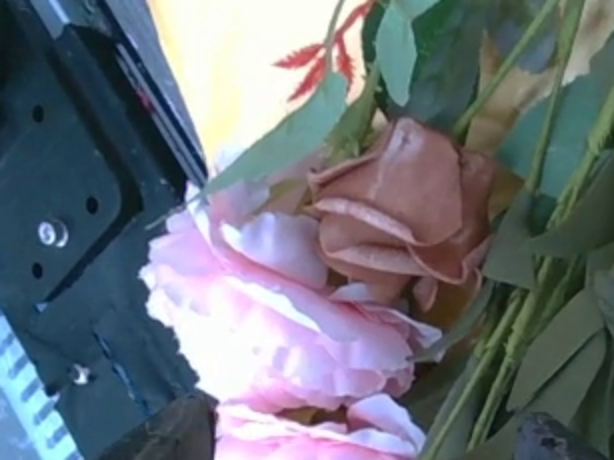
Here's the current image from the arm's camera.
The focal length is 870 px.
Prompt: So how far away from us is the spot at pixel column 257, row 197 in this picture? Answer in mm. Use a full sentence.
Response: The spot at pixel column 257, row 197 appears at a camera distance of 198 millimeters.

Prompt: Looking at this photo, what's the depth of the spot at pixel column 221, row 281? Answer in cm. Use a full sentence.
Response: The spot at pixel column 221, row 281 appears at a camera distance of 20.0 centimeters.

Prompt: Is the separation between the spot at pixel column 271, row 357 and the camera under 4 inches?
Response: no

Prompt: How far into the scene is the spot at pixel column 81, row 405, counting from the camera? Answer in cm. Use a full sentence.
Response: The depth of the spot at pixel column 81, row 405 is 32.9 centimeters.

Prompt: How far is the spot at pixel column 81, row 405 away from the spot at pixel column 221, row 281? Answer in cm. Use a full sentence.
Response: A string stretched from the spot at pixel column 81, row 405 to the spot at pixel column 221, row 281 would measure 15.5 centimeters.

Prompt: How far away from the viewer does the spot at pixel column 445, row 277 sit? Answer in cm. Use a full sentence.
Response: In camera coordinates, the spot at pixel column 445, row 277 has a depth of 18.5 centimeters.

